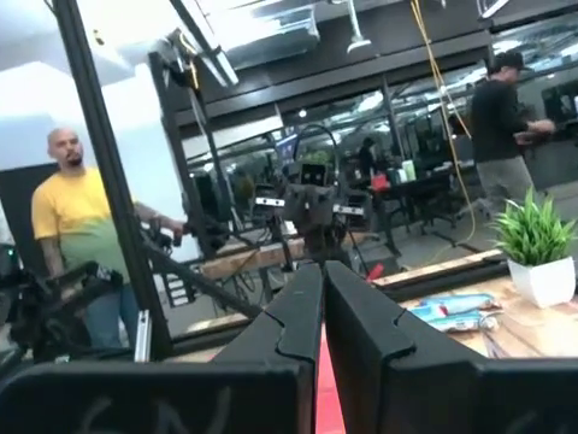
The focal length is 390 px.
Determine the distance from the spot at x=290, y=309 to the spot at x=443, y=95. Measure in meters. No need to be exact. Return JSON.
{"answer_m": 4.9}
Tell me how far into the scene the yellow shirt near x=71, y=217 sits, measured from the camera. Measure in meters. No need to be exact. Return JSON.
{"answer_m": 2.1}
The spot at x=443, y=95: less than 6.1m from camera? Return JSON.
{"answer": true}
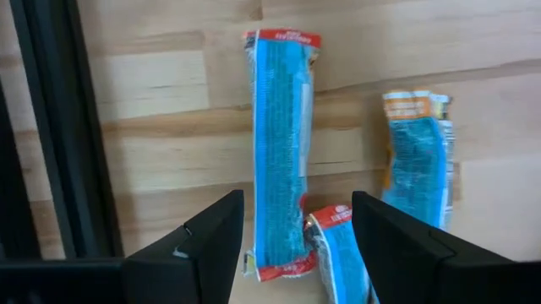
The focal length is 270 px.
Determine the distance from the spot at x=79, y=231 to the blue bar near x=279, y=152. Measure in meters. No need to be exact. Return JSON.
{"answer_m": 0.1}
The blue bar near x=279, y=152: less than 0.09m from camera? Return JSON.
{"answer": false}
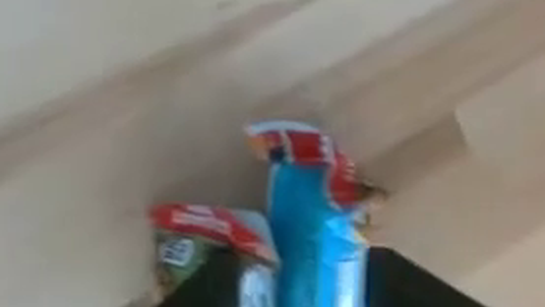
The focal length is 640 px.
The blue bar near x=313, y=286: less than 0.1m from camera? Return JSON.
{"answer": false}
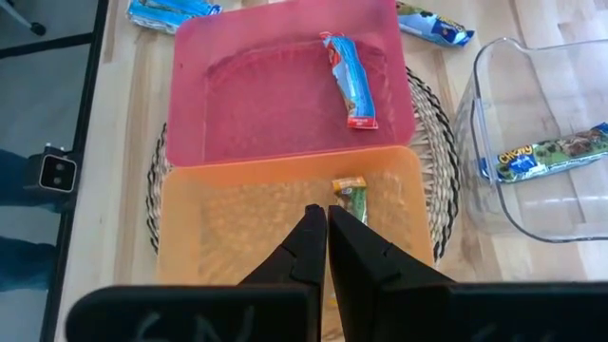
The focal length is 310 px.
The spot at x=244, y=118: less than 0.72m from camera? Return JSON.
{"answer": true}
